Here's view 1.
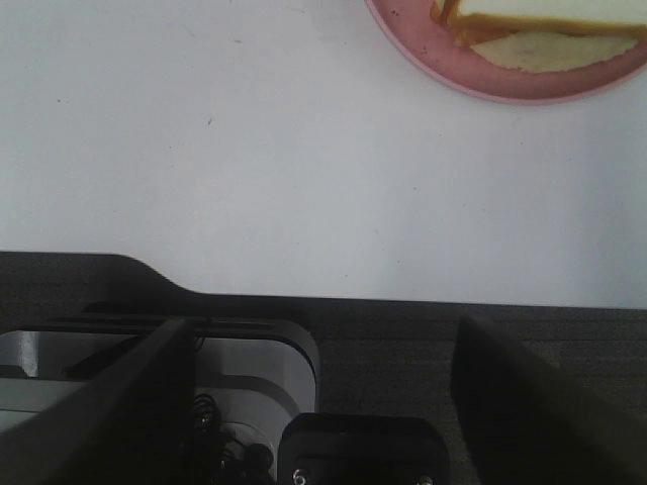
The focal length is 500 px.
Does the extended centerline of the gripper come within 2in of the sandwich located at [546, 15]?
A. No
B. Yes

A. No

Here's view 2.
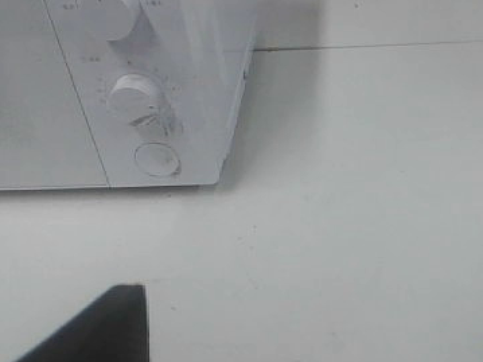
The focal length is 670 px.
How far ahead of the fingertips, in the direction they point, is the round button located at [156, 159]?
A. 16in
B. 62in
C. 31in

A. 16in

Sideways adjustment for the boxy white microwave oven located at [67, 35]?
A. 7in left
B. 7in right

A. 7in left

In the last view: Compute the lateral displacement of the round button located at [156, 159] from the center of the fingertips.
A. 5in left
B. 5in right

A. 5in left

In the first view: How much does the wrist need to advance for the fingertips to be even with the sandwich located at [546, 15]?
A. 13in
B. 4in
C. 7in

C. 7in

